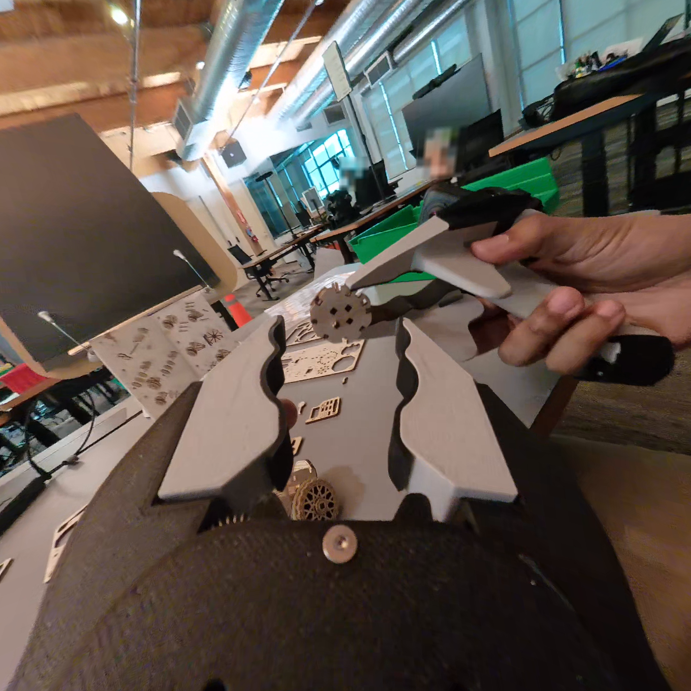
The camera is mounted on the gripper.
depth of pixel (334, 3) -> 4.44 meters
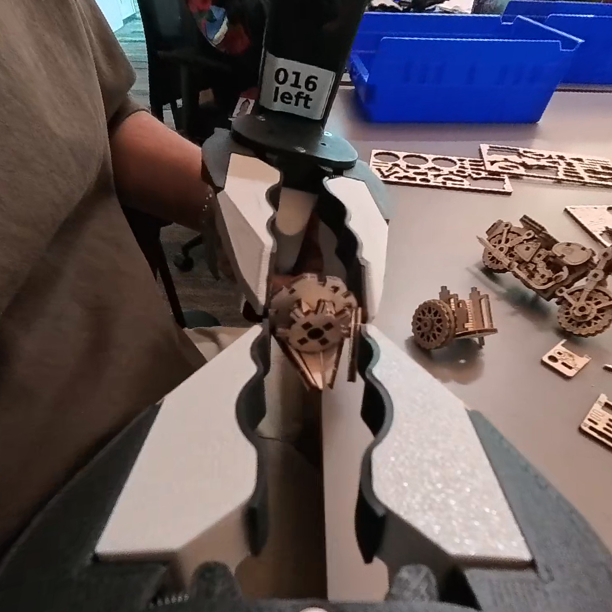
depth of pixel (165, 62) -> 1.32 meters
